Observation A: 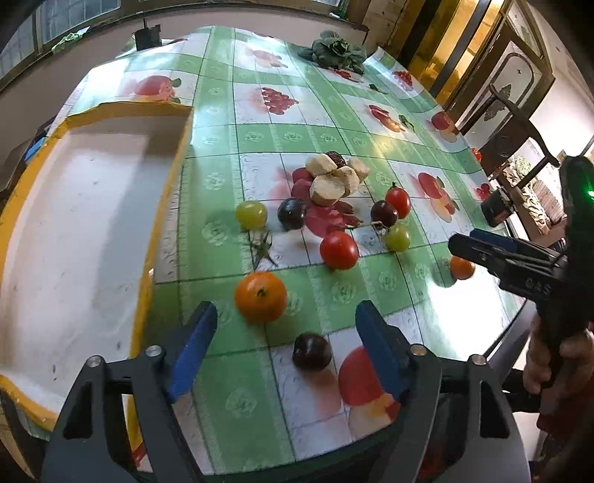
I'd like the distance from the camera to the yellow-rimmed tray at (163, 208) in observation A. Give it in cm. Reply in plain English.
Looks like 14.5 cm.
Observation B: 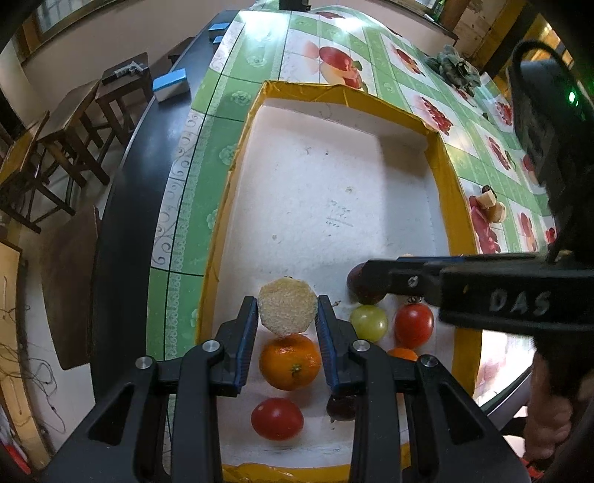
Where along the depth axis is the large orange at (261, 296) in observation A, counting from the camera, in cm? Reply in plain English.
13.9 cm.
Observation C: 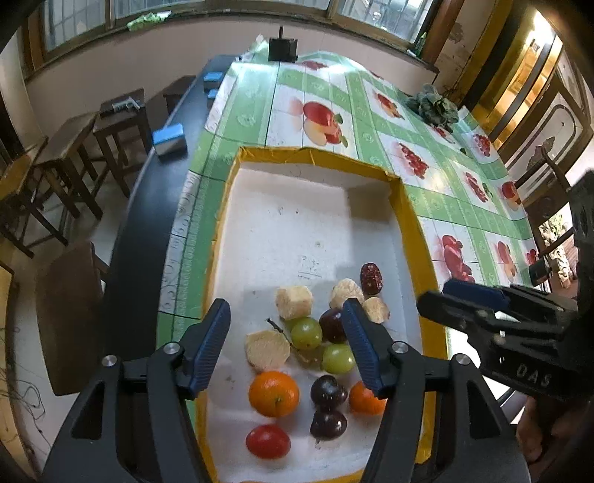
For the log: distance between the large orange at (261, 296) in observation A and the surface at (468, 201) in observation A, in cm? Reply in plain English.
approx 39.8 cm
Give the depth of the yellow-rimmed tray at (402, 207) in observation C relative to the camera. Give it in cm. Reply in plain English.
I'd estimate 22.9 cm.
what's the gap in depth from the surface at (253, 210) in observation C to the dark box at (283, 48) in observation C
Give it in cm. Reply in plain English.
The gap is 11.8 cm.
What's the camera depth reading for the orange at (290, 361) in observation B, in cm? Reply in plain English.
The depth is 10.9 cm.
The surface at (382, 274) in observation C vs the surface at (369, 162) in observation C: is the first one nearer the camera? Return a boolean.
True
